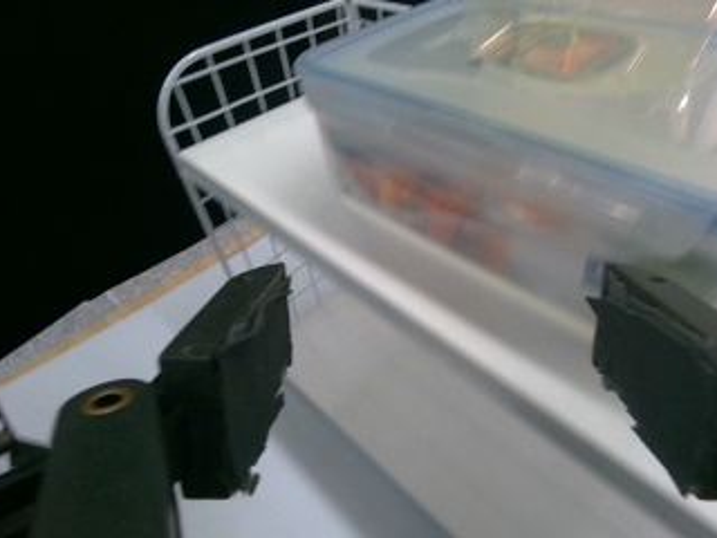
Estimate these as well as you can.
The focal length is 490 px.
Question: Tell me how far into the scene the blue-rimmed lid at column 601, row 144 sits, measured from the camera.
Answer: Along the camera's viewing axis, the blue-rimmed lid at column 601, row 144 is 0.132 metres out.

Question: Does the gap between the lens and the point at column 682, row 256 exceed 0.06 metres? True or false?
Answer: True.

Question: Along the viewing direction, how far away is the point at column 559, row 193?
Answer: In this image, the depth of the point at column 559, row 193 is roughly 0.136 metres.

Question: How far is the point at column 285, row 202 from me, looking through this camera?
Answer: The z-distance from the camera to the point at column 285, row 202 is 0.252 metres.

Question: What's the distance from my viewpoint to the point at column 317, row 288?
Answer: From the lens, the point at column 317, row 288 is about 0.488 metres away.

Question: Identify the one closer to the camera: the point at column 706, row 128 or the point at column 417, row 494.
Answer: Out of the point at column 706, row 128 and the point at column 417, row 494, closest to the camera is the point at column 706, row 128.

Question: How far away from the viewer does the point at column 50, row 167 sit?
Answer: The z-distance from the camera to the point at column 50, row 167 is 1.069 metres.

